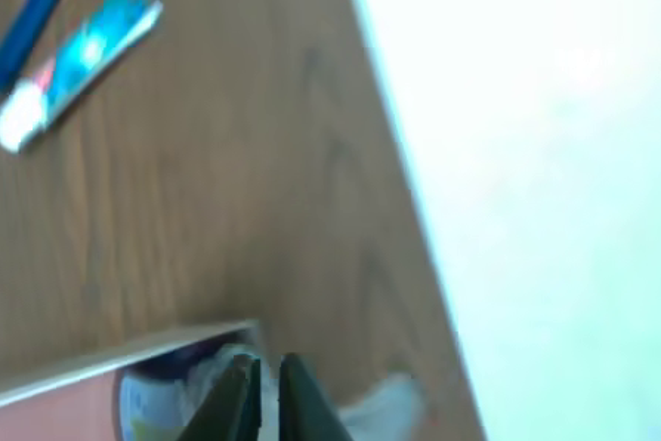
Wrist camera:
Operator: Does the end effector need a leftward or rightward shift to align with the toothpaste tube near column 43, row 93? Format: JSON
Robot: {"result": "left"}
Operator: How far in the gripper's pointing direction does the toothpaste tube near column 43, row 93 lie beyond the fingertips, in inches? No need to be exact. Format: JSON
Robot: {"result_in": 8}
